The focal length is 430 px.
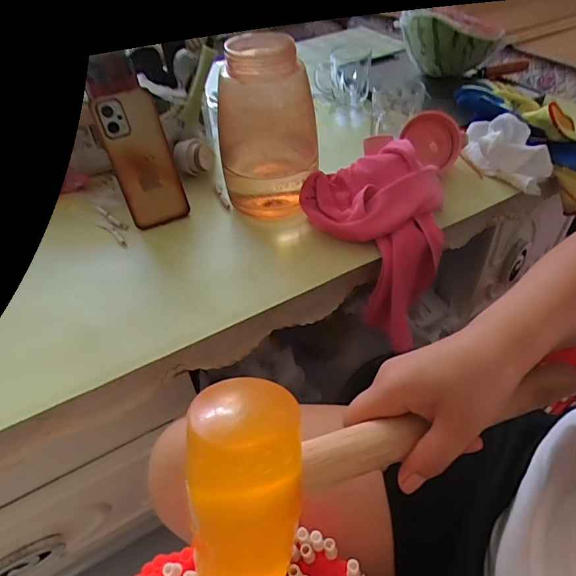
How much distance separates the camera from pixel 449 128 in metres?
0.593

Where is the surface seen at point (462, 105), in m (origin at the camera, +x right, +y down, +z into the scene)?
(0.295, -0.309, 0.723)

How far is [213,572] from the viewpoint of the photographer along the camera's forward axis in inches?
9.01

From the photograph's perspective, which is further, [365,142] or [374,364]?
[374,364]

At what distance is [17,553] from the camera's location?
531 mm

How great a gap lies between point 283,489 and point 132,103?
490mm

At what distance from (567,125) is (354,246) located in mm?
441

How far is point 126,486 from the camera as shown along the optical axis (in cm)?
58.8

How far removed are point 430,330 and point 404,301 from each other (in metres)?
0.260

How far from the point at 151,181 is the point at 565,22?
60.07 inches

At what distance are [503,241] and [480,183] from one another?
0.518ft

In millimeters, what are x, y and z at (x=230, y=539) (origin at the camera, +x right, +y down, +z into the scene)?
(-29, 130, 221)

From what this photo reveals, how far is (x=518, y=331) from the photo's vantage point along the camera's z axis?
0.913 ft

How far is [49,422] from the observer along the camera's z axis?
0.409 m

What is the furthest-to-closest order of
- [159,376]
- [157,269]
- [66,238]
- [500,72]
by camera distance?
[500,72] > [66,238] > [157,269] > [159,376]

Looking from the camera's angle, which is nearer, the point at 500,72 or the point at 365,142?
the point at 365,142

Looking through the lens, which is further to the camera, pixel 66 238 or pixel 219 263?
pixel 66 238

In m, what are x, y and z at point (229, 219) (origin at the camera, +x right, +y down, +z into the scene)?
(-0.081, -0.094, 0.591)

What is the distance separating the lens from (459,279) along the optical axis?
0.855 m

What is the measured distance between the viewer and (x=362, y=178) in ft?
1.735

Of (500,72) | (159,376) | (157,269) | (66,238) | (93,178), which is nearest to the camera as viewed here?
(159,376)

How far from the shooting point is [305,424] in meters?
0.385

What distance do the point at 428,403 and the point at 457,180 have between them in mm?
433
